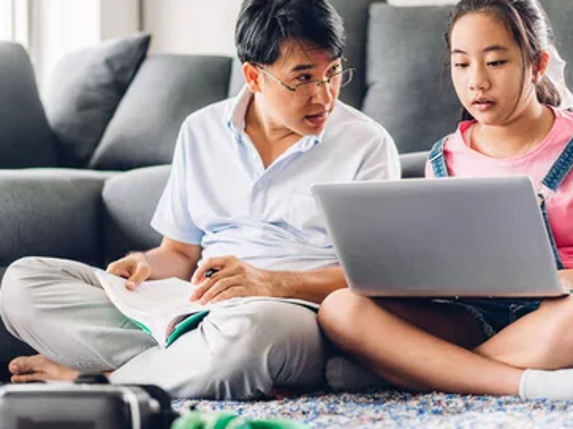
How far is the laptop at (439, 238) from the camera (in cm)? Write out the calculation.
Edges: (332, 241), (550, 238)
Physical size ≈ 30.9 cm
Size in the image = √((550 − 332)² + (241 − 238)²) = 218 px
Focal length ≈ 1080 px
Depth = focal length × physical size ÷ size in the image = 1080 × 30.9 ÷ 218 = 153.1 cm
